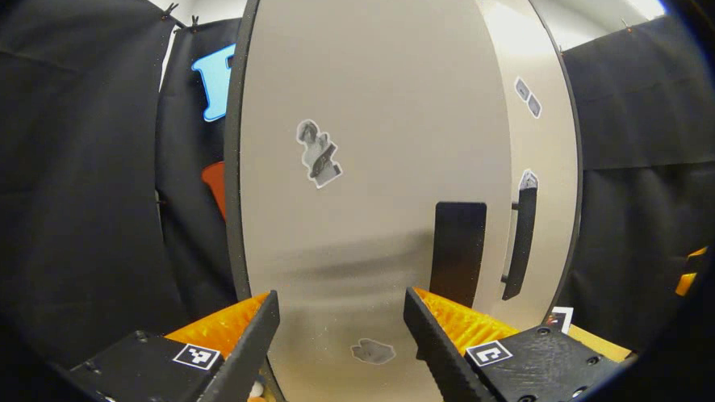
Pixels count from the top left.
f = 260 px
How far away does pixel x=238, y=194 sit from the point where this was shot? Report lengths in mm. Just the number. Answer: 260
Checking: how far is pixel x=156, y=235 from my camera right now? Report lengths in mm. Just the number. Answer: 704
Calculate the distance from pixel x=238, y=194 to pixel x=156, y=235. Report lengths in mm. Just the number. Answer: 739
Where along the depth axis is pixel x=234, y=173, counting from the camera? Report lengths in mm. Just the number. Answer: 258
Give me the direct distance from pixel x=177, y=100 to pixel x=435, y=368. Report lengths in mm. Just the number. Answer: 1081
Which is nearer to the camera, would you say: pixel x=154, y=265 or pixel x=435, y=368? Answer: pixel x=435, y=368
